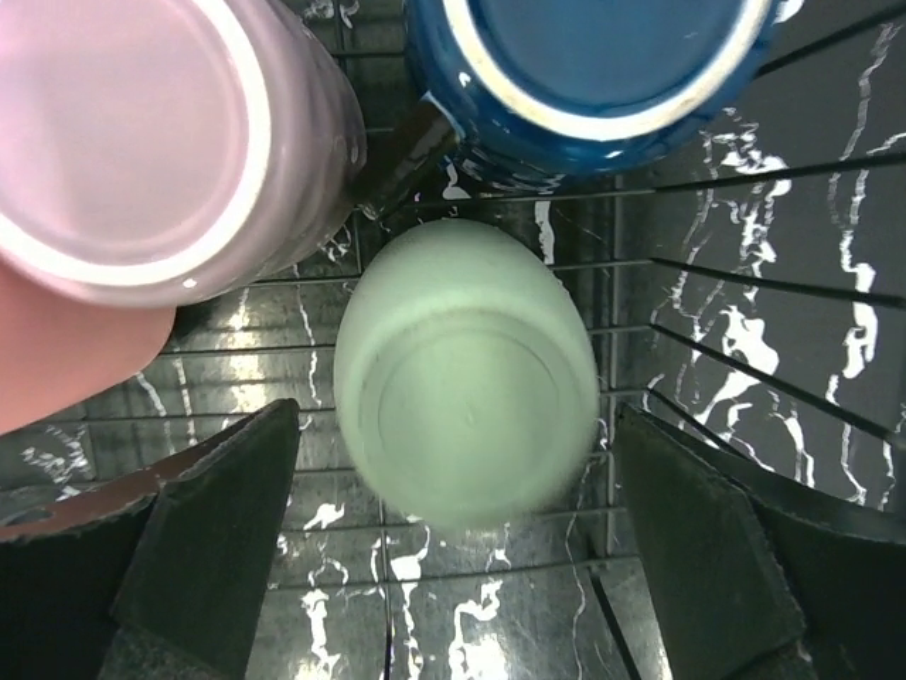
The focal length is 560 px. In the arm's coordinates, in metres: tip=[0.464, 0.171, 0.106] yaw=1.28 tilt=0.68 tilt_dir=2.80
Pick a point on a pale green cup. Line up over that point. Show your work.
Pale green cup: pixel (467, 376)
Going straight down, the gripper lands at: (451, 418)
Error right in the picture ≈ 0.003 m
Error up in the picture ≈ 0.020 m
Picture right, in the arm's axes = (cos(yaw), sin(yaw)) = (cos(1.28), sin(1.28)) = (0.287, 0.958)
Picture up, in the arm's axes = (-sin(yaw), cos(yaw)) = (-0.958, 0.287)
Move = error right × picture right + error up × picture up = 0.003 × (0.287, 0.958) + 0.020 × (-0.958, 0.287) = (-0.018, 0.009) m
Target = tip + move = (0.464, 0.171) + (-0.018, 0.009) = (0.446, 0.180) m
Length of the move = √((-0.018)² + 0.009²) = 0.02012 m
Lined up before moving (within 0.02 m)? 0.02012 ≥ 0.02, so no
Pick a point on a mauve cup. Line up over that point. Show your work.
Mauve cup: pixel (184, 135)
Going straight down, the gripper lands at: (451, 418)
Error right in the picture ≈ -0.055 m
Error up in the picture ≈ 0.069 m
Picture right, in the arm's axes = (cos(yaw), sin(yaw)) = (cos(1.28), sin(1.28)) = (0.287, 0.958)
Picture up, in the arm's axes = (-sin(yaw), cos(yaw)) = (-0.958, 0.287)
Move = error right × picture right + error up × picture up = -0.055 × (0.287, 0.958) + 0.069 × (-0.958, 0.287) = (-0.082, -0.033) m
Target = tip + move = (0.464, 0.171) + (-0.082, -0.033) = (0.382, 0.138) m
Length of the move = √((-0.082)² + (-0.033)²) = 0.088 m
Lined up before moving (within 0.02 m)? 0.088 ≥ 0.02, so no
